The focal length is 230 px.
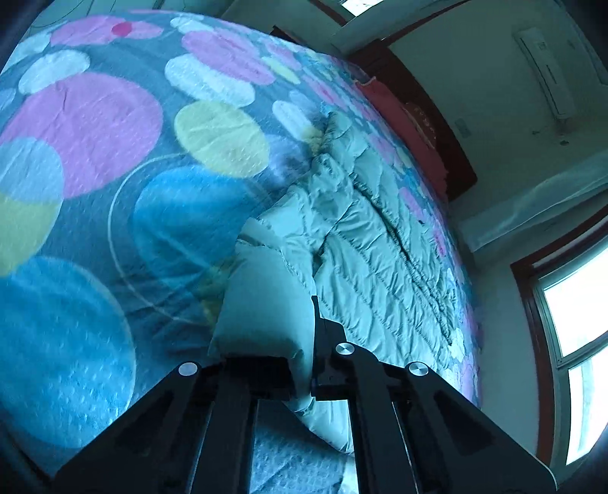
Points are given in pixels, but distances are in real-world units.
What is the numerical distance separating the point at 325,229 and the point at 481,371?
38.19 inches

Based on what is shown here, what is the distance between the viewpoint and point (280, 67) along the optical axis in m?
0.382

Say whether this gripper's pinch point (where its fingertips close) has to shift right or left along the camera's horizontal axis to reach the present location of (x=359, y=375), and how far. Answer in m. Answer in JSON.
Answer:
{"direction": "right", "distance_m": 0.018}

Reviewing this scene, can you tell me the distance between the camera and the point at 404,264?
342 mm

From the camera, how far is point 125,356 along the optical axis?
0.082 metres

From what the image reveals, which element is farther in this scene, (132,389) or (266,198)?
(266,198)

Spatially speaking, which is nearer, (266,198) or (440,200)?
(266,198)

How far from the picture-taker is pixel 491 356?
0.680m

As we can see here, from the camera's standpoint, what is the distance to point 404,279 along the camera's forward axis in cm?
31.6

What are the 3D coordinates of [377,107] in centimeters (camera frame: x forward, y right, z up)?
(118.4, 43.7, 83.1)

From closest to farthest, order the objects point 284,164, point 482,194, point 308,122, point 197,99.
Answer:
point 197,99 → point 284,164 → point 308,122 → point 482,194

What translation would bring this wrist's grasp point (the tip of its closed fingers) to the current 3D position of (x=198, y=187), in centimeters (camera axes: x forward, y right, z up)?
(2.7, -7.8, 7.8)

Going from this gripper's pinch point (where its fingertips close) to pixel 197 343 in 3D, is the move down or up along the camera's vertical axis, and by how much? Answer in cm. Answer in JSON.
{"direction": "down", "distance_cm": 2.0}

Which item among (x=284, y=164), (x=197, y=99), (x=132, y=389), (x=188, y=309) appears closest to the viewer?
(x=132, y=389)

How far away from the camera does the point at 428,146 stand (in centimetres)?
129.0

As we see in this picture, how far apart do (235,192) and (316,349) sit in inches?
5.57

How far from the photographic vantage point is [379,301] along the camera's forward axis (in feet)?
0.773

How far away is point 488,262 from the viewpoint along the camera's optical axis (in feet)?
3.265

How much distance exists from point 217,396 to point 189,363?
21 mm

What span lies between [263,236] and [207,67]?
0.822ft

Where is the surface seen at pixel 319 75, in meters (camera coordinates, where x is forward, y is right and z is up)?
(0.610, 0.049, 0.551)

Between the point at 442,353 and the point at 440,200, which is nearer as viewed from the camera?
the point at 442,353

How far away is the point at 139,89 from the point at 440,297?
0.582m

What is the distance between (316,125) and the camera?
35.6cm

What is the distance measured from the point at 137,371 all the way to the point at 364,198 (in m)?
0.299

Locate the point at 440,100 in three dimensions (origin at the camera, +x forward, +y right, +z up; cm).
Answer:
(137.3, 108.0, 116.0)

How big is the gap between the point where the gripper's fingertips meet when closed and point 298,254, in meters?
0.053
